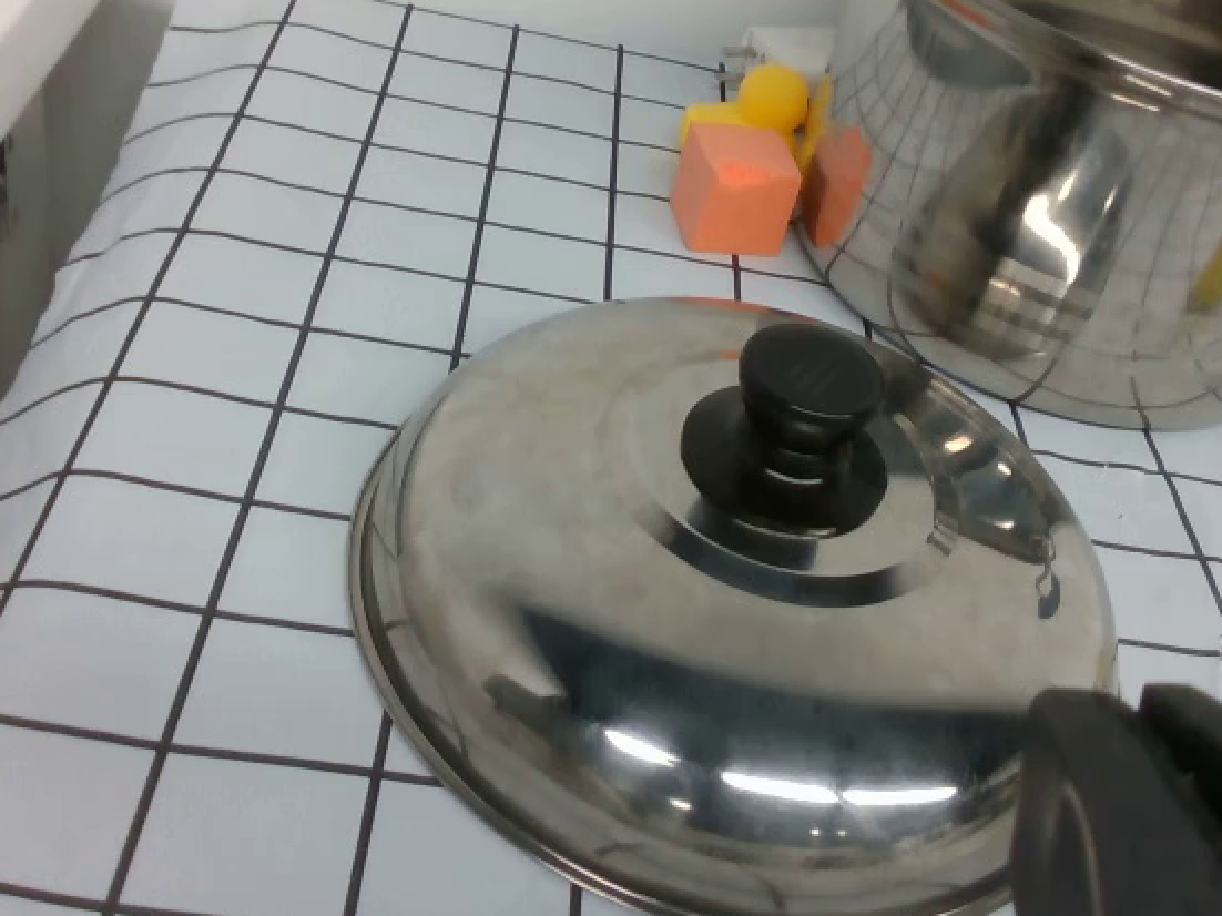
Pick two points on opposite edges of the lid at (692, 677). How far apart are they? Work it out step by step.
Actual span ≈ 15.2 cm
Edges: (587, 886), (862, 341)
Apparent span = √((862 − 587)² + (886 − 341)²) = 610 px
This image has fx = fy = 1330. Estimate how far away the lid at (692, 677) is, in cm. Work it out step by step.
Distance = focal length × actual span ÷ apparent span = 1330 × 15.2 ÷ 610 = 33.1 cm
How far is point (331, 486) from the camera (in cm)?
38.5
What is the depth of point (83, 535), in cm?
35.4
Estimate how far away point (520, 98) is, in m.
0.589
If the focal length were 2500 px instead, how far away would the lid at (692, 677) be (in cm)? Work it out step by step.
Distance = focal length × actual span ÷ apparent span = 2500 × 15.2 ÷ 610 = 62.3 cm
